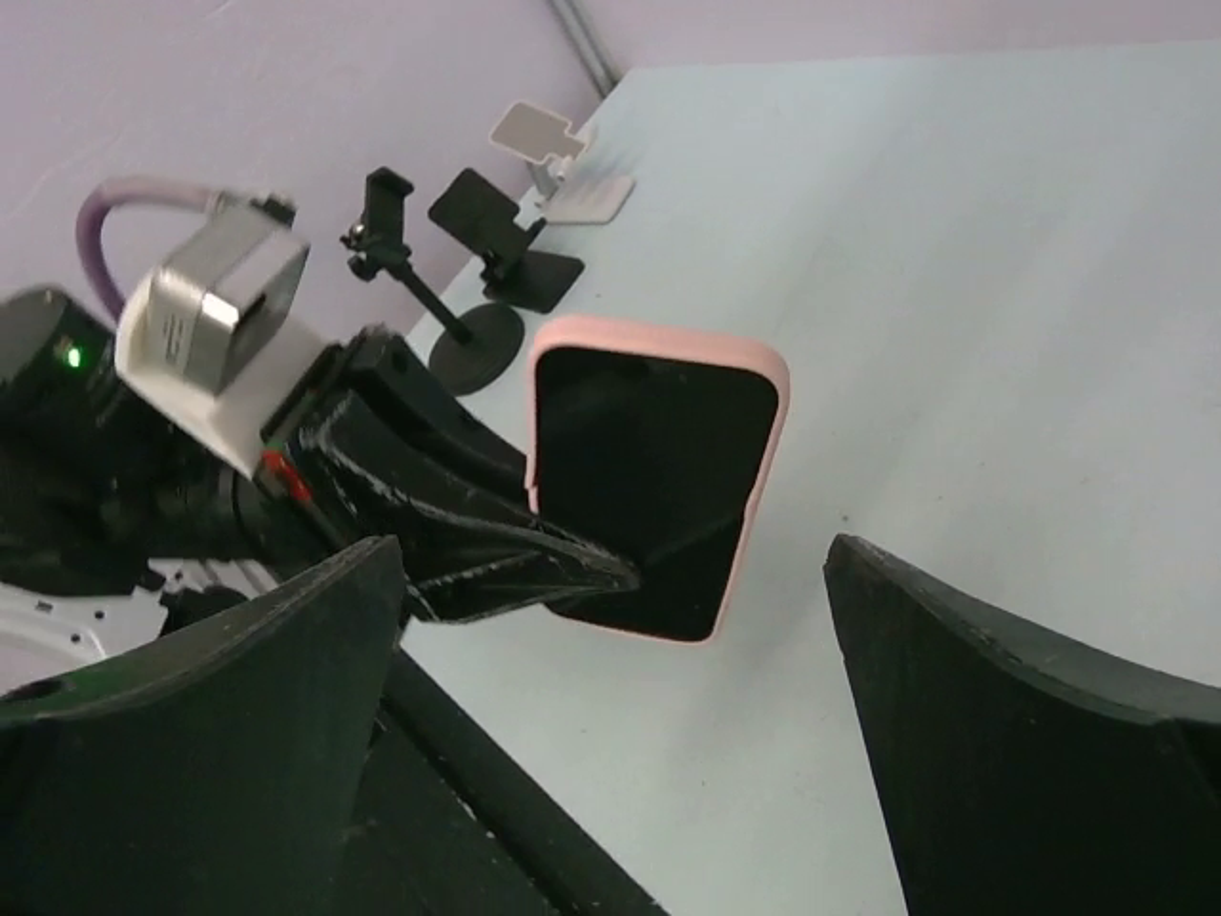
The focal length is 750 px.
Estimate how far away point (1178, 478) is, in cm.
38.8
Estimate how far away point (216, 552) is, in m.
0.273
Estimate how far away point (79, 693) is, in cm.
7.2
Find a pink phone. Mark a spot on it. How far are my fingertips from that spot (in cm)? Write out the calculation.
Where the fingertips would meet: pixel (612, 549), depth ≈ 14.9 cm
Pink phone: pixel (655, 420), depth ≈ 21.9 cm
Forward = object depth - fingertip depth = 21.9 - 14.9 = 7.0 cm
Right of the fingertips ≈ 1.2 cm
Down from the fingertips ≈ -3.0 cm
Distance = √(forward² + right² + down²) = √(7.0² + 1.2² + (-3.0)²) = 7.7 cm
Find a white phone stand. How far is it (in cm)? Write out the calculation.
Position in the image: (531, 132)
Edges: (512, 105), (607, 222)
Size in the image = √((607 - 512)² + (222 - 105)²) = 151 px
Actual size ≈ 15.3 cm
Distance from the camera = focal length · actual size / size in the image = 750 · 15.3 / 151 = 76.0 cm
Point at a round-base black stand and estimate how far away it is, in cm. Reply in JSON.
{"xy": [468, 367], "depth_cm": 74.8}
